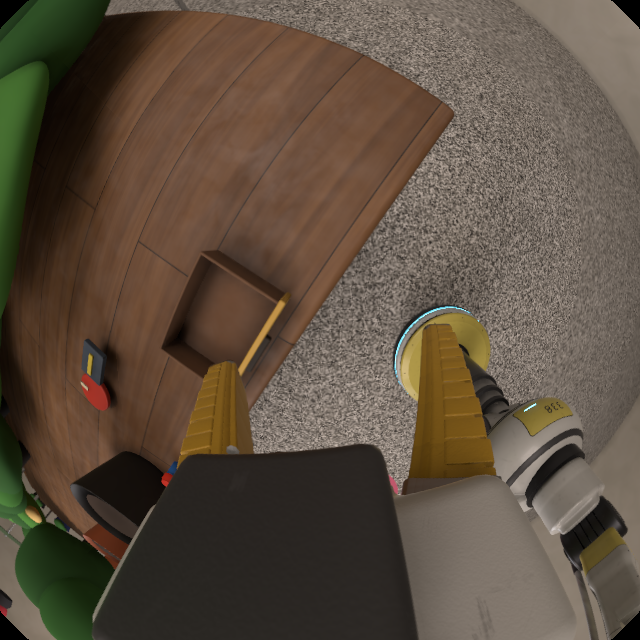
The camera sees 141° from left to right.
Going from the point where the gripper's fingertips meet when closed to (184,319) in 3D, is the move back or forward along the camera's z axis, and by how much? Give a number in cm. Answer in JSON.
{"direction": "forward", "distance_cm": 19.7}

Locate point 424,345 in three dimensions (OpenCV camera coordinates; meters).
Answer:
(0.056, 0.014, 0.132)

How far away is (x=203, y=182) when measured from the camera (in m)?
0.31

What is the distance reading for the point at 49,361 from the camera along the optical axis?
42.4 centimetres

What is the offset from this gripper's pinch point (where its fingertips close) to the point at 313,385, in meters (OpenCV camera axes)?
(-0.041, 0.323, 1.199)

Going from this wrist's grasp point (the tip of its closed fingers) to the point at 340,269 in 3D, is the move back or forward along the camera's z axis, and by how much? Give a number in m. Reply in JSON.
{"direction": "forward", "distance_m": 0.180}

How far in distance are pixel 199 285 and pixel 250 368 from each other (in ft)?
0.46

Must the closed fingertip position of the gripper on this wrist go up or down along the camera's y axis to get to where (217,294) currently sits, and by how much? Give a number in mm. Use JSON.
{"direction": "up", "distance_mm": 64}

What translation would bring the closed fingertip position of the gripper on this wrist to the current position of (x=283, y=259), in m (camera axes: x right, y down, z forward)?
(-0.056, -0.110, 0.177)

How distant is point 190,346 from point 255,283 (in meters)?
0.17

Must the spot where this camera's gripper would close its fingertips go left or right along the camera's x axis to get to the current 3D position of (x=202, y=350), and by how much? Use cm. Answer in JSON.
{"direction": "left", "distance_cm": 19.2}

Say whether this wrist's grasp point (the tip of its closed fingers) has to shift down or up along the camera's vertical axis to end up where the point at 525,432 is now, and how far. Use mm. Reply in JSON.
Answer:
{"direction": "down", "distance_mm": 210}

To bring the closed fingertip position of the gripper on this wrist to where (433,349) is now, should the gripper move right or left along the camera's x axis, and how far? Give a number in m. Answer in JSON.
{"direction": "right", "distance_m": 0.050}

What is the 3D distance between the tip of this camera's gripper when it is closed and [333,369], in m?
1.19

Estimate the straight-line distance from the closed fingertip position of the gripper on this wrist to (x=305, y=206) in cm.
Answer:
23.8

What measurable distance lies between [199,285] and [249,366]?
13.7cm

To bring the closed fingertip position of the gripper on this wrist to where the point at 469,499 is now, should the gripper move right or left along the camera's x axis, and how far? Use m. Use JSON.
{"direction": "right", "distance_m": 0.021}

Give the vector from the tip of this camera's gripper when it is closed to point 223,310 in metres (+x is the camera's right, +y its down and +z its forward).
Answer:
(-0.147, -0.042, 0.194)

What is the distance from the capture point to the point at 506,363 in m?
1.30

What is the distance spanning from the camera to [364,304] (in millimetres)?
1234
